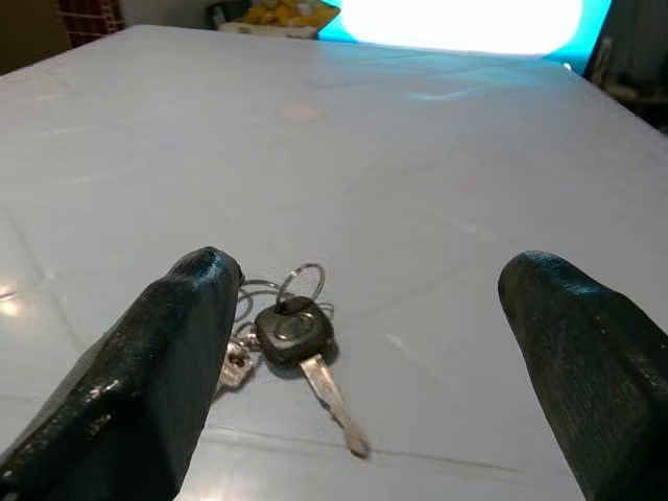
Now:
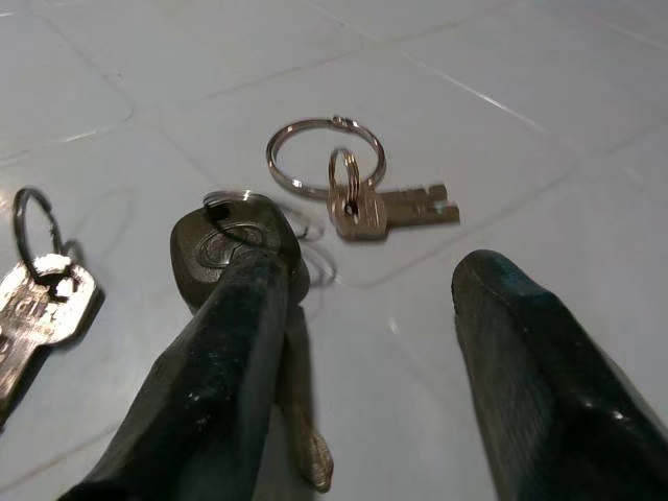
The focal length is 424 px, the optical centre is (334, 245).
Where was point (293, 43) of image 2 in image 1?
[332, 184]
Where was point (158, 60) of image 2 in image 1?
[253, 192]
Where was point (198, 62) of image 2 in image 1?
[277, 194]
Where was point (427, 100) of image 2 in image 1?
[413, 217]
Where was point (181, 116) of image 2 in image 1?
[271, 223]
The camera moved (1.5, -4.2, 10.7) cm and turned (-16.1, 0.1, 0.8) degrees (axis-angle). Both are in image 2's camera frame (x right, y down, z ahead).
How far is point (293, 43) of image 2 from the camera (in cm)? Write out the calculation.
In image 1: (332, 184)
Lens distortion: small
With the camera's turn undone = (332, 184) rotated by (16.1, -0.1, -0.8) degrees = (329, 54)
Disparity in x = 329 - 293 = 36 px
Pixels from centre = 329 - 334 = -5 px
Depth = (focal length * move right - pixels from centre * move ahead) / disparity = (424 * 1.5 - (-5) * 10.7) / 36 = (636 - (-53.5)) / 36 = 689.5 / 36 = 19.2 cm
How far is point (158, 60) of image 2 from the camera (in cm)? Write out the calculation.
In image 1: (253, 192)
Lens distortion: small
With the camera's turn undone = (253, 192) rotated by (16.1, -0.1, -0.8) degrees = (244, 64)
Disparity in x = 244 - 158 = 86 px
Pixels from centre = 244 - 334 = -90 px
Depth = (focal length * move right - pixels from centre * move ahead) / disparity = (424 * 1.5 - (-90) * 10.7) / 86 = (636 - (-963)) / 86 = 1599 / 86 = 18.6 cm
